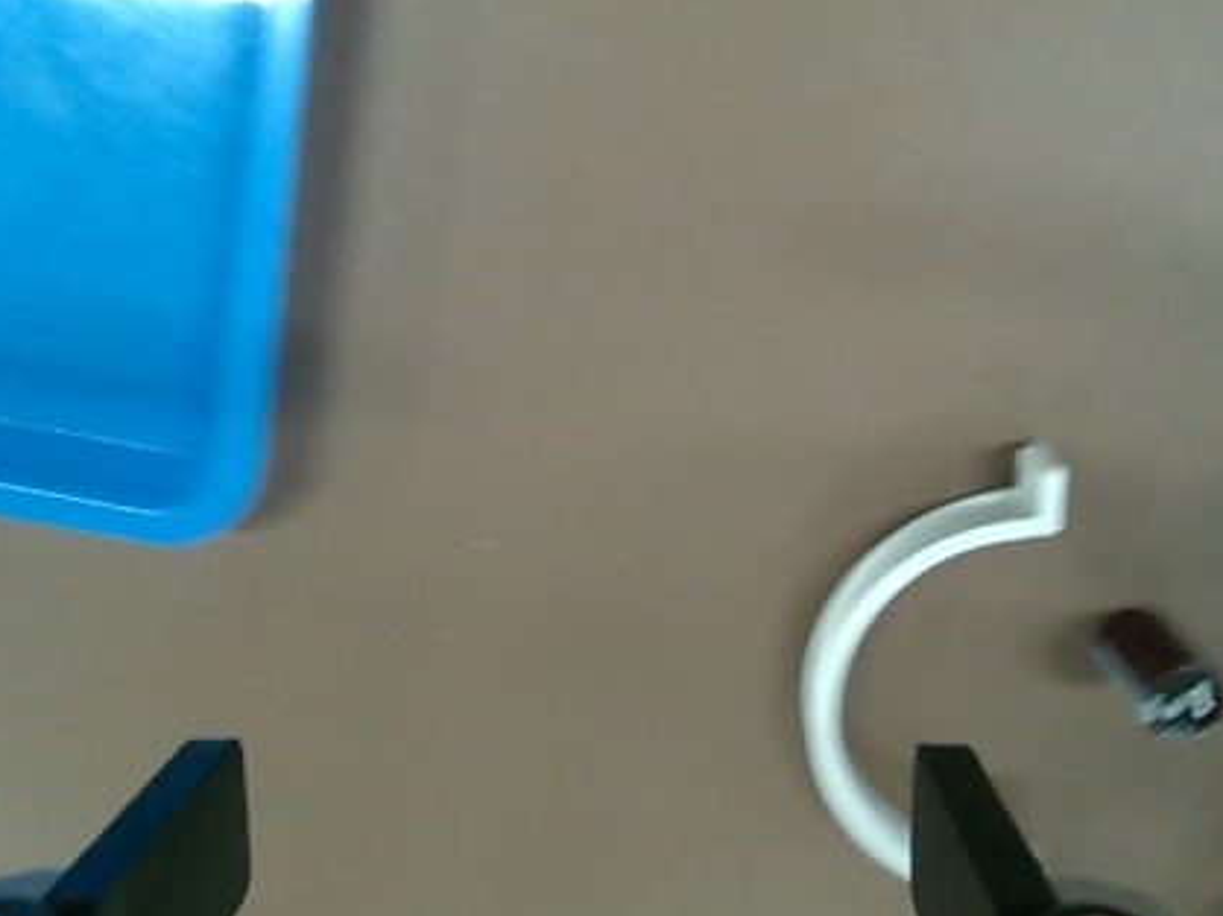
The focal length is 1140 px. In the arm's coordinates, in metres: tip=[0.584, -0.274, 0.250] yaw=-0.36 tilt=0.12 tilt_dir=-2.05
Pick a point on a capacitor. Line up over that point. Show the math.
Capacitor: at (1177, 695)
Spot straight below the gripper: (631, 403)
Offset right in the picture ≈ 0.188 m
Offset up in the picture ≈ -0.095 m
Picture right, in the arm's axes = (cos(yaw), sin(yaw)) = (cos(-0.36), sin(-0.36)) = (0.936, -0.352)
Picture up, in the arm's axes = (-sin(yaw), cos(yaw)) = (0.352, 0.936)
Move = offset right × picture right + offset up × picture up = 0.188 × (0.936, -0.352) + (-0.095) × (0.352, 0.936) = (0.143, -0.155) m
Target = tip + move = (0.584, -0.274) + (0.143, -0.155) = (0.727, -0.429) m
Length of the move = √(0.143² + (-0.155)²) = 0.211 m
Lined up before moving (within 0.02 m)? 0.211 ≥ 0.02, so no
